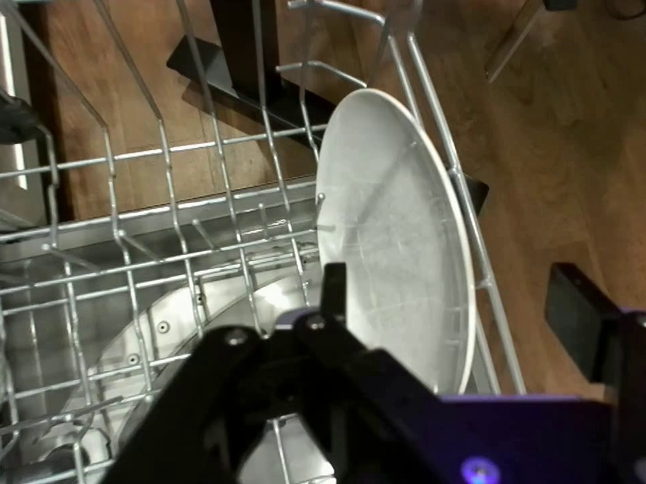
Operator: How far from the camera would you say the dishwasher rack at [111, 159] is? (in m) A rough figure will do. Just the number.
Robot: 0.39
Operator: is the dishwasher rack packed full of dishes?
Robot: no, most of the rack is empty.
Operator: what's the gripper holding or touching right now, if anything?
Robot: it doesn't look like it's gripping anything, though one of its fingers is right by the white plate.
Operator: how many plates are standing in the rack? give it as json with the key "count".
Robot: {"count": 1}
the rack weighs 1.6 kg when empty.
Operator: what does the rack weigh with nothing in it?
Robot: it weighs 1.6 kg when empty.
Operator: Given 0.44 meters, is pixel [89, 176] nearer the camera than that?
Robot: No
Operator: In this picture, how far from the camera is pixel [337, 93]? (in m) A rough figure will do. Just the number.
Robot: 1.03
